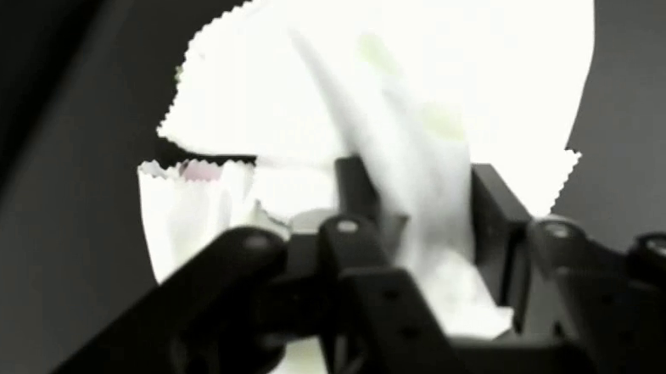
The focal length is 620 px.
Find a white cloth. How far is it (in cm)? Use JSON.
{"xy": [407, 62], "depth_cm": 17.5}
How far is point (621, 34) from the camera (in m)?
0.193
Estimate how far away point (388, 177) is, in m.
0.163
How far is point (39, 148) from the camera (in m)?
0.211
